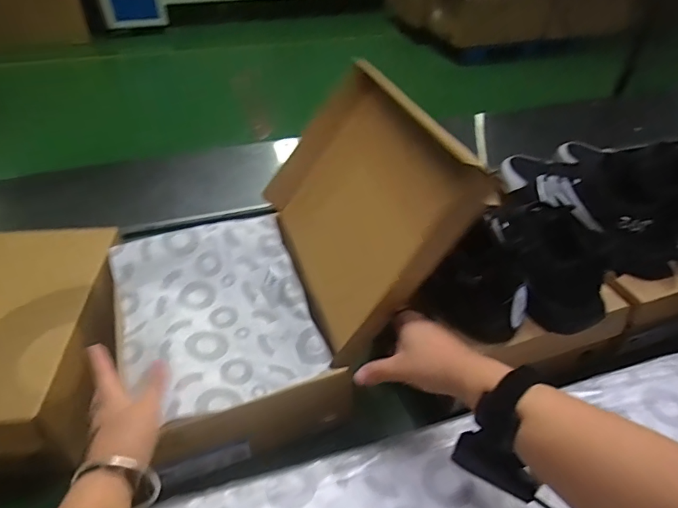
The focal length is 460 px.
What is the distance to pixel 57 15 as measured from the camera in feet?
7.197

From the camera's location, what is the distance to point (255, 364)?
20.49 inches

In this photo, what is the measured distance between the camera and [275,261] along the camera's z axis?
24.25 inches

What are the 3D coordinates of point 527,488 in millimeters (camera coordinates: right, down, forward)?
(146, 182, 358)

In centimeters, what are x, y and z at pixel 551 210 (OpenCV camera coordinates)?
(23.1, -4.7, 50.1)

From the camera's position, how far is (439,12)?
2.516 m

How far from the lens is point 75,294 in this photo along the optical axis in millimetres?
550

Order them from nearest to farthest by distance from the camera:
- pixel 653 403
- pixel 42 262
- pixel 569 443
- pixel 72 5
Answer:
pixel 569 443 → pixel 653 403 → pixel 42 262 → pixel 72 5

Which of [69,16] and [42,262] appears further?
[69,16]

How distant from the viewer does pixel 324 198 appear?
58.8cm

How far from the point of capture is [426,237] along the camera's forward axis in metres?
0.420

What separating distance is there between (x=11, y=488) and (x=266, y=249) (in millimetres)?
376

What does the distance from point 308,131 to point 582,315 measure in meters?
0.399

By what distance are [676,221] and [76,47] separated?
263.7cm

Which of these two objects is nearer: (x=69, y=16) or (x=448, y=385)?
(x=448, y=385)

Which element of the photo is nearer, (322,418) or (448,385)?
(448,385)

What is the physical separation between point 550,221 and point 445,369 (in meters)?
0.224

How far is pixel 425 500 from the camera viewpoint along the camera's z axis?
0.418m

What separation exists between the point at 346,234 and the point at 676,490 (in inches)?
15.36

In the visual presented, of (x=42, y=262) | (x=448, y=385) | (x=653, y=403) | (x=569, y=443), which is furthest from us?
(x=42, y=262)

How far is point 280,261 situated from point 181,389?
211mm

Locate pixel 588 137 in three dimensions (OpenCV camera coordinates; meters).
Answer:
(0.665, -0.311, 1.229)

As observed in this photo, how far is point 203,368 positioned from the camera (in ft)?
1.657
